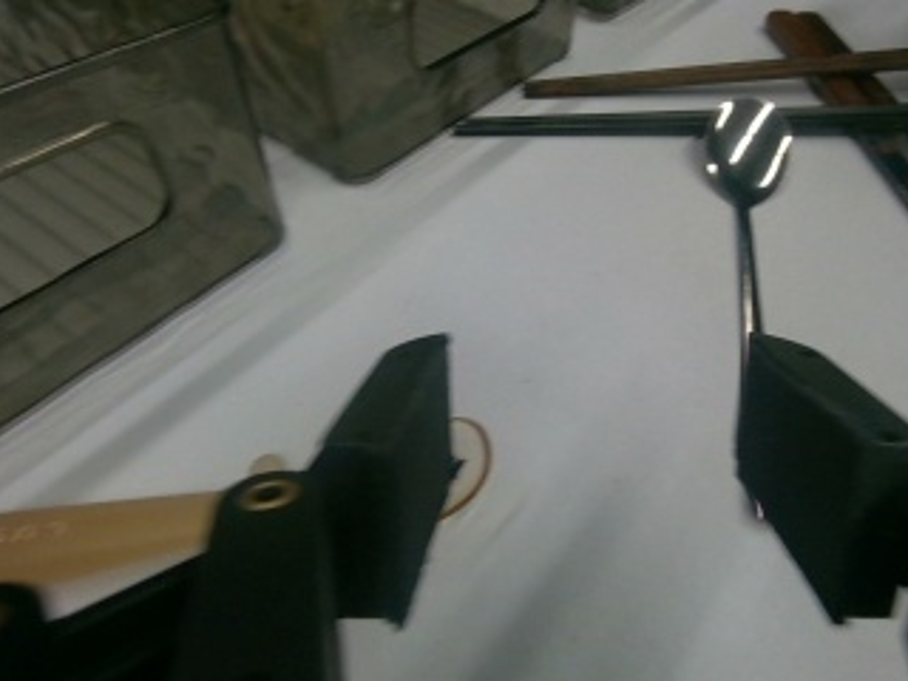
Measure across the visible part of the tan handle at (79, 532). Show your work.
Real span ≈ 1.6 cm
Edge pixels: (77, 507), (84, 577)
Span in the image = sqrt((84 - 77)^2 + (577 - 507)^2) = 70 px
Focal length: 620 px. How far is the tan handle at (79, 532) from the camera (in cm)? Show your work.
Depth = focal length * real span / span in the image = 620 * 1.6 / 70 = 14.2 cm
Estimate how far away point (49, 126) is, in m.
0.131
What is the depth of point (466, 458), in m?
0.167
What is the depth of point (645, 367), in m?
0.192
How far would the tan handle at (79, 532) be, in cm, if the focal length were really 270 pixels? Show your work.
Depth = focal length * real span / span in the image = 270 * 1.6 / 70 = 6.2 cm
